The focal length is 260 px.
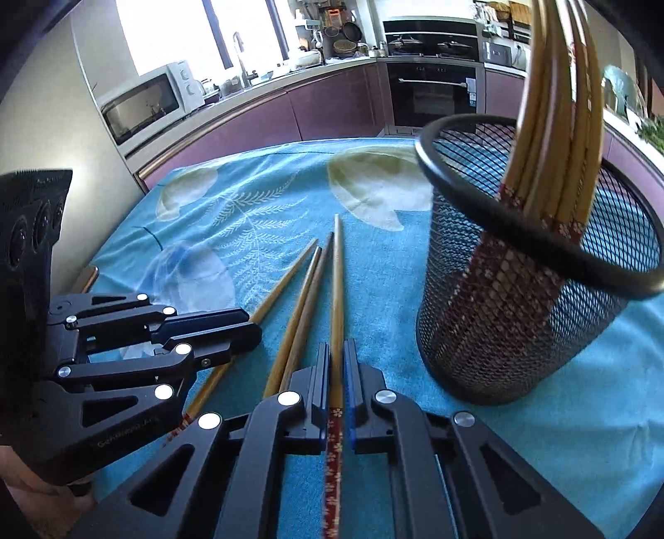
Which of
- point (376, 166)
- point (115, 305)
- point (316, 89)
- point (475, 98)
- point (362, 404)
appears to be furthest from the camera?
point (475, 98)

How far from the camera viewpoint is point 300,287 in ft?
0.532

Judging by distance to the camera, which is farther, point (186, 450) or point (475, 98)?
point (475, 98)

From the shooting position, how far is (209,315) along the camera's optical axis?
5.17 inches

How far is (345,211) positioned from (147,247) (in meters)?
0.244

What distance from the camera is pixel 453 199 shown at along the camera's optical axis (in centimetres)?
4.4

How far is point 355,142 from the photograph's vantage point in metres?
0.253

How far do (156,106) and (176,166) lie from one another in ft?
1.080

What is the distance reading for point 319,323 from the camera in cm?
14.3

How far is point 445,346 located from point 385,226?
0.355 ft

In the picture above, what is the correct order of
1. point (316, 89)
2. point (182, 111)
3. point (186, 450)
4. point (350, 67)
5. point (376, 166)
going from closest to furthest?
point (186, 450) < point (376, 166) < point (182, 111) < point (316, 89) < point (350, 67)

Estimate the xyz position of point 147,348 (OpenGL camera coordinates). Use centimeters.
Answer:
(-14.4, -4.8, -15.6)

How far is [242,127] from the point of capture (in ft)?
2.309

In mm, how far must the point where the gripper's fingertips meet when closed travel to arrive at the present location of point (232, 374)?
60

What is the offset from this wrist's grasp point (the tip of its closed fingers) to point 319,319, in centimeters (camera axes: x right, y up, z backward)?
(-0.8, 1.8, -1.5)

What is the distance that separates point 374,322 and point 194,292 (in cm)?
14.0

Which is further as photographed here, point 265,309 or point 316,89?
point 316,89

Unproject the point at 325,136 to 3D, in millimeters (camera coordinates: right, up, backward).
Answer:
(-40, 801, -1185)

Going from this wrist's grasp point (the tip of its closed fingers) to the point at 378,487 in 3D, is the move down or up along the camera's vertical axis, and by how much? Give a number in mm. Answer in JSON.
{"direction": "down", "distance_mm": 50}

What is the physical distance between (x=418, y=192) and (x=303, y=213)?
0.101 meters

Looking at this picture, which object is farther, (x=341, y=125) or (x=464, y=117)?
(x=341, y=125)

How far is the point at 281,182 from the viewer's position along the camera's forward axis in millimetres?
245

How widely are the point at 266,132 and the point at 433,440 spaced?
1.017 m

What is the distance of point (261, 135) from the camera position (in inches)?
31.30

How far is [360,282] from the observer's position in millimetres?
154

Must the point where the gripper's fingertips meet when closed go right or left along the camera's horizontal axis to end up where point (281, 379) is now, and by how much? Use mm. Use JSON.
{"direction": "left", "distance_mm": 28}

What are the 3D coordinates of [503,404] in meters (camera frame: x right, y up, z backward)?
(0.081, -0.055, -0.091)
